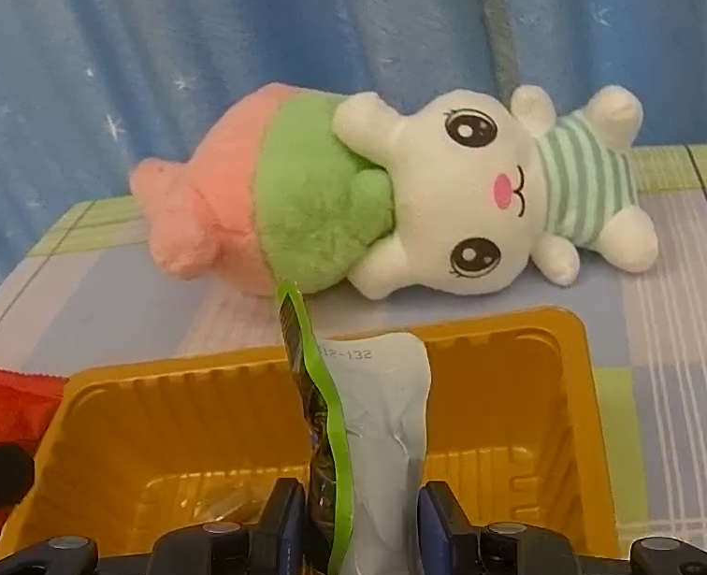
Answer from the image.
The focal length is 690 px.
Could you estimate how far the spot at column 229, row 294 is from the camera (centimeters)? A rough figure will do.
approximately 52 cm
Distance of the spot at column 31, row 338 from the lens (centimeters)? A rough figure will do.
approximately 55 cm
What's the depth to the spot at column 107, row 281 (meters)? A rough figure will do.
approximately 0.59 m
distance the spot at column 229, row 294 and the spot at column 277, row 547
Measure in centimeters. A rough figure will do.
approximately 43 cm
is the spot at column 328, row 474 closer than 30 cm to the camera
yes
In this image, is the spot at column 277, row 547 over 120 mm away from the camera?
no
